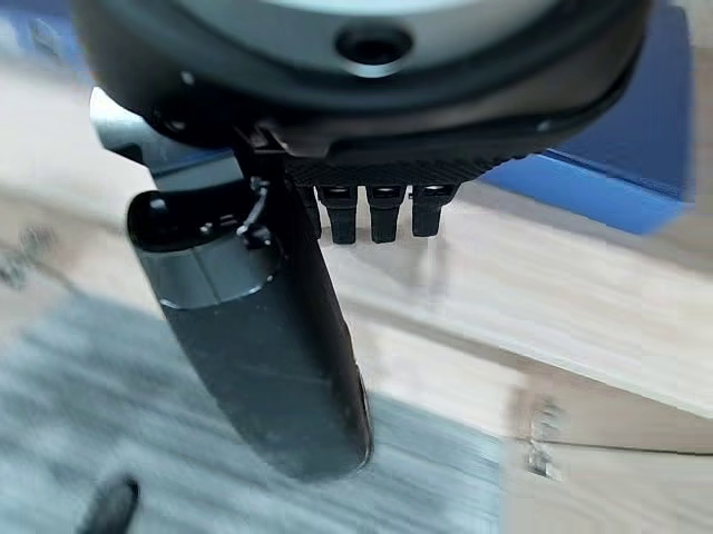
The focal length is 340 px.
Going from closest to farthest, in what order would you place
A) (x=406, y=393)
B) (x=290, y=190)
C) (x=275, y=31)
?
1. (x=275, y=31)
2. (x=290, y=190)
3. (x=406, y=393)

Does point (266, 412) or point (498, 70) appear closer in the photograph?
point (498, 70)

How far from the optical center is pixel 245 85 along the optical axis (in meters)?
0.042

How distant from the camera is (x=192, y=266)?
1.98 inches

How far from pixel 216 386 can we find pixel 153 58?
0.052 metres

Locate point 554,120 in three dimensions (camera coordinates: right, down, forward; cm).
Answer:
(2.8, -2.3, 4.8)

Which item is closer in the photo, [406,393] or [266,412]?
[266,412]

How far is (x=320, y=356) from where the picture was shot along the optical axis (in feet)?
0.219

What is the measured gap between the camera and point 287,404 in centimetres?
6.9

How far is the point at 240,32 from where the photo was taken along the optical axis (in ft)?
0.126

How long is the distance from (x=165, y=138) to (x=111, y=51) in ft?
0.038

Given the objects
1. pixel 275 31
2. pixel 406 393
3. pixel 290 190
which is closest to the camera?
pixel 275 31

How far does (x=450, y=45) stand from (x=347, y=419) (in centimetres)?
7.4

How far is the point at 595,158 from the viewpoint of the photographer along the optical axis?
0.547 ft

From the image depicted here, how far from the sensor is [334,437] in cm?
8.0

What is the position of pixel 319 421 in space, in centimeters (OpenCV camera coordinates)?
(-0.8, 3.2, 7.5)

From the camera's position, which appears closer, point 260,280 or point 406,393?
point 260,280

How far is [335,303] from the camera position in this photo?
7.6cm

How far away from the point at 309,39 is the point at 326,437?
77mm

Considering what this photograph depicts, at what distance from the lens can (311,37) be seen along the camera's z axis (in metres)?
0.039

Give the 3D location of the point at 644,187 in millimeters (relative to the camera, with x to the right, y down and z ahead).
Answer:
(141, -45, 164)

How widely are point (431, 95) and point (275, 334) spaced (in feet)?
0.144

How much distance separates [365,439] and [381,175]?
68mm
